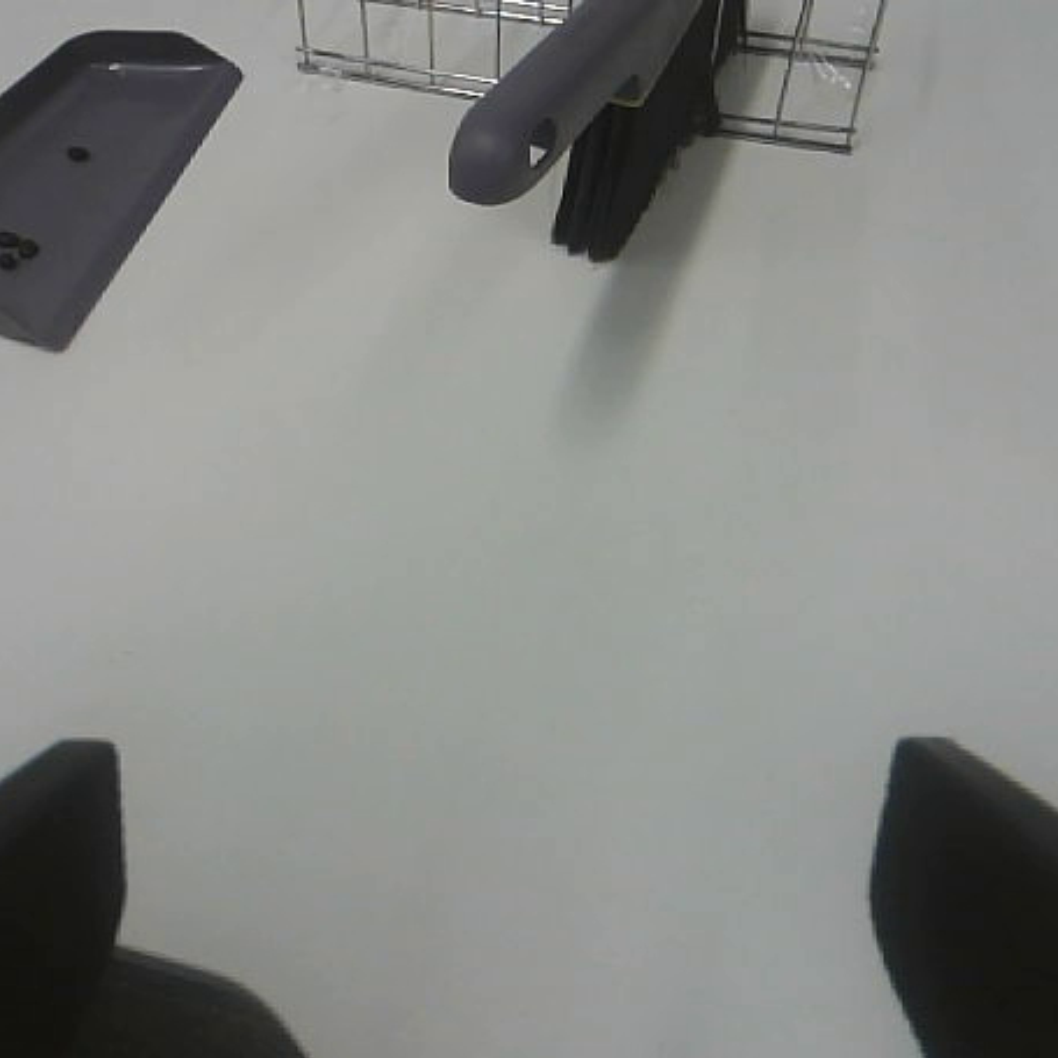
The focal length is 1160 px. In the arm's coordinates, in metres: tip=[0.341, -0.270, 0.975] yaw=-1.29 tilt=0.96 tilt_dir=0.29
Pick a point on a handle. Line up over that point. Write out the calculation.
Handle: pixel (605, 56)
Where the gripper would land: below the picture
Offset right in the picture ≈ 0.042 m
Offset up in the picture ≈ 0.332 m
Picture right, in the arm's axes = (cos(yaw), sin(yaw)) = (cos(-1.29), sin(-1.29)) = (0.277, -0.961)
Picture up, in the arm's axes = (-sin(yaw), cos(yaw)) = (0.961, 0.277)
Move = offset right × picture right + offset up × picture up = 0.042 × (0.277, -0.961) + 0.332 × (0.961, 0.277) = (0.331, 0.052) m
Goal = tip + move = (0.341, -0.270) + (0.331, 0.052) = (0.672, -0.218) m
Length of the move = √(0.331² + 0.052²) = 0.335 m
Lined up before moving (within 0.02 m)? 0.335 ≥ 0.02, so no
